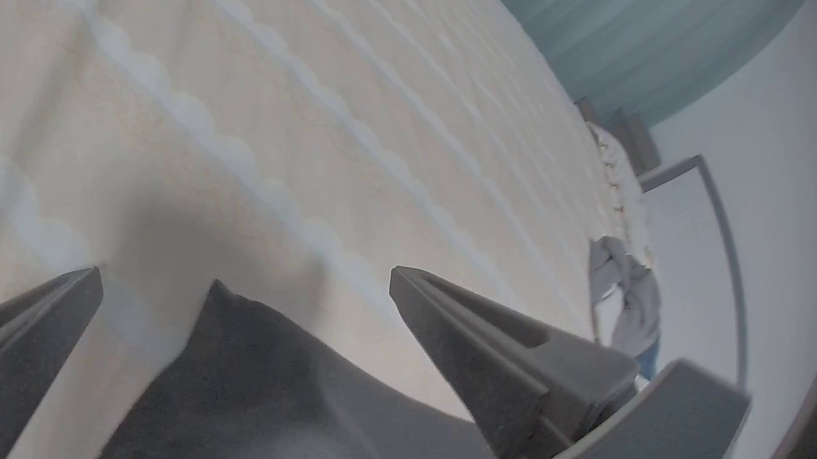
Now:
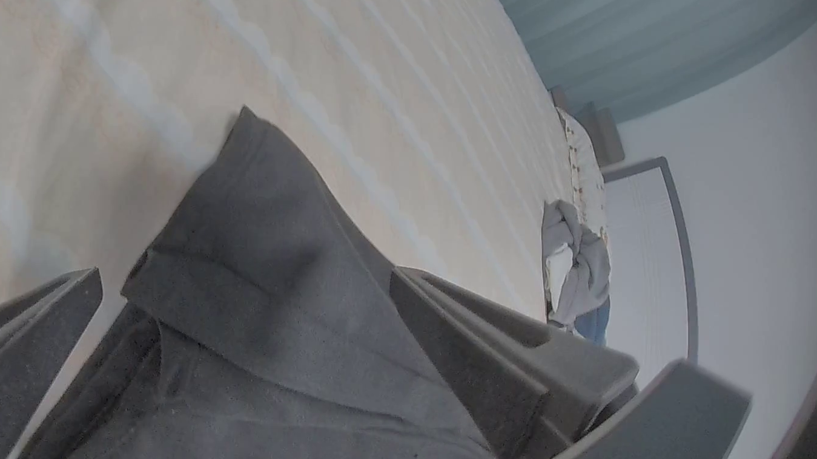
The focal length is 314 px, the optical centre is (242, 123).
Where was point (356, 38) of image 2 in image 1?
[373, 120]
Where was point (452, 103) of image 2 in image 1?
[490, 168]
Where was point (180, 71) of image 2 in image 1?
[133, 229]
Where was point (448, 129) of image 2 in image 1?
[488, 204]
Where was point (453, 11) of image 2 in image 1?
[477, 48]
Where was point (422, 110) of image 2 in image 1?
[458, 191]
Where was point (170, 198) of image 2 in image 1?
[129, 398]
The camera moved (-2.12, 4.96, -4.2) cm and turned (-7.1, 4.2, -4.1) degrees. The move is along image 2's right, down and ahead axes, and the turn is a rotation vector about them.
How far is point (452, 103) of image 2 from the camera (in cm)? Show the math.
In image 1: (490, 168)
Lens distortion: too large to triangulate
Depth by eye ≈ 31.5 cm
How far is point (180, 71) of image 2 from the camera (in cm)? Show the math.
In image 1: (133, 229)
Lens distortion: small
Corrected for the turn = (133, 229) rotated by (7.1, -4.2, 4.1) degrees = (104, 181)
Disparity in y = 181 - 71 = 110 px
Pixels from centre = 181 - 123 = 58 px
Depth = (focal length · move down - pixels from centre · move ahead) / disparity = (314 · 4.96 - 58 · (-4.2)) / 110 = (1557.44 - (-243.6)) / 110 = 1801.04 / 110 = 16.4 cm
